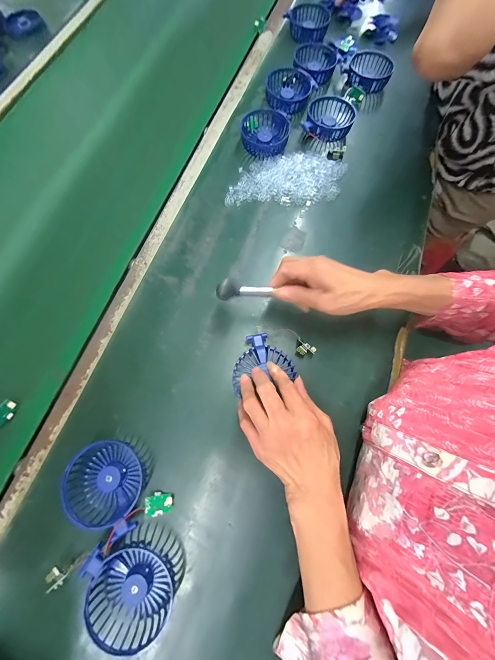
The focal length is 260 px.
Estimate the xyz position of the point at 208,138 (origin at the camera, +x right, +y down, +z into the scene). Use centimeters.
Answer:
(-7.4, -36.8, 49.5)

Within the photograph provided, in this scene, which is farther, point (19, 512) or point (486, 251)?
point (486, 251)

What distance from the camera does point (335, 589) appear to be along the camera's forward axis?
0.236 m

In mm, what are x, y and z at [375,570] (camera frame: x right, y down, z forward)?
(113, 213, 228)

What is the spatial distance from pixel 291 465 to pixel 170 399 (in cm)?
18.1

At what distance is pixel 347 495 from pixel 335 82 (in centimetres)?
78.1

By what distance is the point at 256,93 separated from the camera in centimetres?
55.0

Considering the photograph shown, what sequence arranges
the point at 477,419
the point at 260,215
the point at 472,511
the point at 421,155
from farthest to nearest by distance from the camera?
the point at 421,155
the point at 260,215
the point at 477,419
the point at 472,511

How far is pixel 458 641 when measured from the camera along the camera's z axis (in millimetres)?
163

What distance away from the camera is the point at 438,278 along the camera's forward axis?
0.302 m

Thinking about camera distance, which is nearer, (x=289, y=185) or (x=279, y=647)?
(x=279, y=647)

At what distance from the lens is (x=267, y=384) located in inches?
11.15

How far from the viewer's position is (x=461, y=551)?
175mm

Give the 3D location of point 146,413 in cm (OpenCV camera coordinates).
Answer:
(-13.5, 11.2, 34.5)

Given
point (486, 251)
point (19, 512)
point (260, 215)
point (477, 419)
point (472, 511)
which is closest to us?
point (472, 511)

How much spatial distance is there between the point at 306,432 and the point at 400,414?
0.106 meters

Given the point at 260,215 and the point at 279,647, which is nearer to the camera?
the point at 279,647

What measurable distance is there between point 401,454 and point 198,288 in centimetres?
32.9

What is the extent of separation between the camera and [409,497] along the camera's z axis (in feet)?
0.728

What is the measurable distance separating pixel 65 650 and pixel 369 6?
4.346ft

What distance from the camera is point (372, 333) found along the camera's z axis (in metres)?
0.397

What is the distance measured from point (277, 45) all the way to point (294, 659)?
41.54 inches

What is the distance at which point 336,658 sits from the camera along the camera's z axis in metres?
0.218
